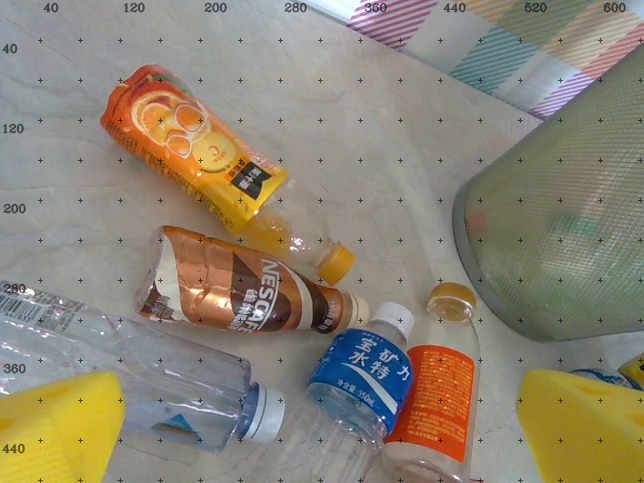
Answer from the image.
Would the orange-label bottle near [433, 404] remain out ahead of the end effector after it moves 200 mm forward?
No.
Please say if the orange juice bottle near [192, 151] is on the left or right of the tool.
left
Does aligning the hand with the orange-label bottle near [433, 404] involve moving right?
Yes.
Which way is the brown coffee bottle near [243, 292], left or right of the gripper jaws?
left
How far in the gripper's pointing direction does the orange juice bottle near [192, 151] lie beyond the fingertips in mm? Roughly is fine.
198
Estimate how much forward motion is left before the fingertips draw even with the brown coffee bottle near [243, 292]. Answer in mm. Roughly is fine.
133
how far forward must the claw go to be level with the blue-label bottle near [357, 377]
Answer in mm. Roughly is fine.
117
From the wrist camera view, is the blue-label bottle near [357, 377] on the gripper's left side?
No.
